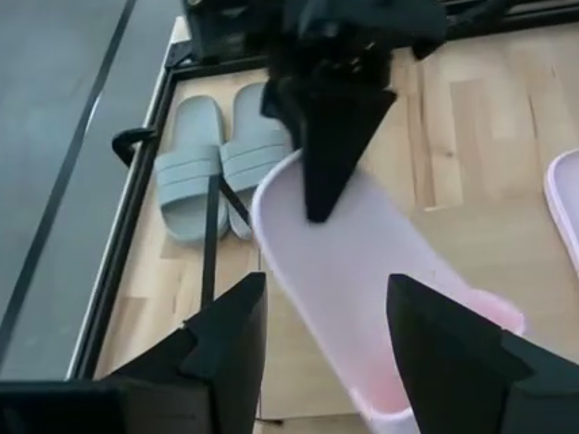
Which one is deeper in the image, the surface at <257, 111> or the surface at <540, 312>?
surface at <257, 111>
Relative to the camera, is the surface at <498, 14> farther off than the surface at <45, 11>? Return a boolean.
false
Range to the surface at <516, 298>? In cm, please. Leave out the unit.
41.2
